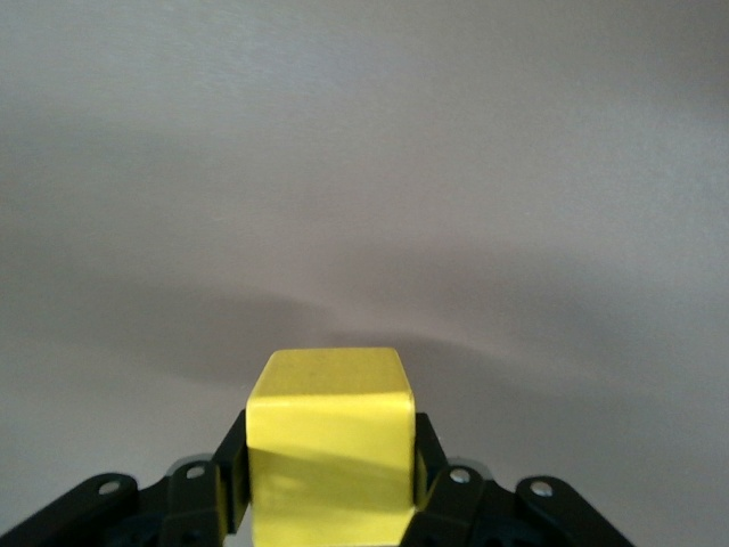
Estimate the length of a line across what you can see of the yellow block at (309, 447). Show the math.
Actual size ≈ 4.9 cm
Edge pixels: (250, 449), (413, 446)
Size in pixels = √((413 − 250)² + (449 − 446)²) = 163 px
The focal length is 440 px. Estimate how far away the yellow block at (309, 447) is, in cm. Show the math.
Distance from the camera = focal length × actual size / size in pixels = 440 × 4.9 / 163 = 13.2 cm
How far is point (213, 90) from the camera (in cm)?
20.6
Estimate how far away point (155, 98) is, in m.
0.207
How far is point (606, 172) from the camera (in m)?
0.208
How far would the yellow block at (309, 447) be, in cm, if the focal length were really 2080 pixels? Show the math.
Distance from the camera = focal length × actual size / size in pixels = 2080 × 4.9 / 163 = 62.5 cm
